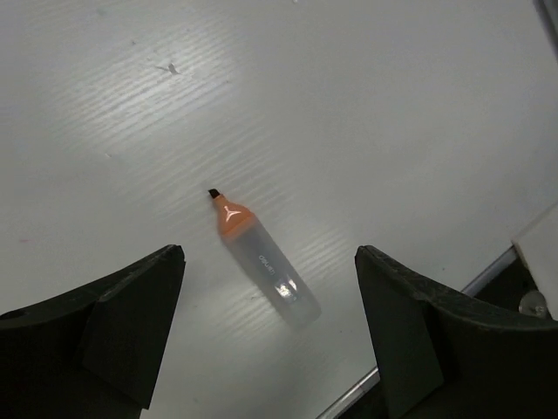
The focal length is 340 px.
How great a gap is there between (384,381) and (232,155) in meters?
0.14

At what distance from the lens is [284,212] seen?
20.5cm

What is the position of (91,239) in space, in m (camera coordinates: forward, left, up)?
(0.176, 0.099, -0.013)

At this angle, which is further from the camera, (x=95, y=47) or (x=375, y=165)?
(x=375, y=165)

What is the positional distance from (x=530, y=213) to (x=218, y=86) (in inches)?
9.74

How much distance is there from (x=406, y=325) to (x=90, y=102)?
17.8cm

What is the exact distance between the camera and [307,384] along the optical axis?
0.21 metres

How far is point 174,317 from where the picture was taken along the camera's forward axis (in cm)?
18.9

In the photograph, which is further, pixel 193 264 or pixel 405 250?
pixel 405 250

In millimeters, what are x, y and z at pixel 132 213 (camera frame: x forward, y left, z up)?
(181, 79, 1)

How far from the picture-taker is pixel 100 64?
17.4 centimetres

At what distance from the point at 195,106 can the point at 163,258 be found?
0.10 m

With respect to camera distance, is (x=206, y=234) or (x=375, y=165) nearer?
(x=206, y=234)

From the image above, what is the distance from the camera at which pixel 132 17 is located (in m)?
0.18

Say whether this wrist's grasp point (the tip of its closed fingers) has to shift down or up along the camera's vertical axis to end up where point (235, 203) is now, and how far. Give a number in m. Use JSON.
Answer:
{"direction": "up", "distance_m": 0.022}

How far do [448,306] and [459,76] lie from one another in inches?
8.51

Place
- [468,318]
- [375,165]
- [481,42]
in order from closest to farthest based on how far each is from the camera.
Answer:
[468,318] → [375,165] → [481,42]

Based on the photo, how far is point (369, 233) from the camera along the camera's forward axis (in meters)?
0.22

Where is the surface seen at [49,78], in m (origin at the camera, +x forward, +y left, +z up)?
(0.168, 0.116, 0.067)

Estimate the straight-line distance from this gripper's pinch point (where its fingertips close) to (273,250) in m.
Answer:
0.05

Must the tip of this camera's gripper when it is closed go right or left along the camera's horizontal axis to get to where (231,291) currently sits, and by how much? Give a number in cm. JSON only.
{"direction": "left", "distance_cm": 2.3}

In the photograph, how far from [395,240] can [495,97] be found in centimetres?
13.2

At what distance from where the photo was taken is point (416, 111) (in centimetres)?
22.8

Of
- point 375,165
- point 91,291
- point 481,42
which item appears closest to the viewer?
point 91,291

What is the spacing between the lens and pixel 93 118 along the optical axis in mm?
174

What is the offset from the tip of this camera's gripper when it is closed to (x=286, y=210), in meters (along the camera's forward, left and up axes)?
(0.055, -0.009, 0.018)

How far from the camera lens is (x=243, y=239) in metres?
0.20
